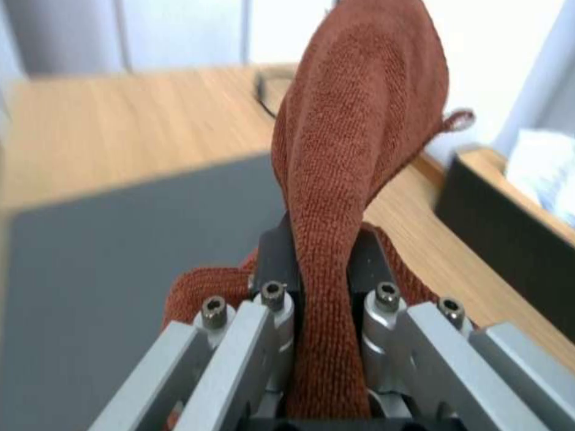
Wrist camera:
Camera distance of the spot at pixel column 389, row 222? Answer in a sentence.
Measured from the camera, the spot at pixel column 389, row 222 is 45.9 cm away.

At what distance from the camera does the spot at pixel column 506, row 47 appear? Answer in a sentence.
From the lens, the spot at pixel column 506, row 47 is about 50.5 cm away.

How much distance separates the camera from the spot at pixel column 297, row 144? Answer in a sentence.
The distance from the camera to the spot at pixel column 297, row 144 comes out to 11.7 cm.

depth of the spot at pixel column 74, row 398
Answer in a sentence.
From where the picture was taken, the spot at pixel column 74, row 398 is about 25.0 cm away.

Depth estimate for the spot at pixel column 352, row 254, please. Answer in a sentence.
Measured from the camera, the spot at pixel column 352, row 254 is 10.9 cm away.

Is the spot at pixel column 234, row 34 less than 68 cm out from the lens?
no

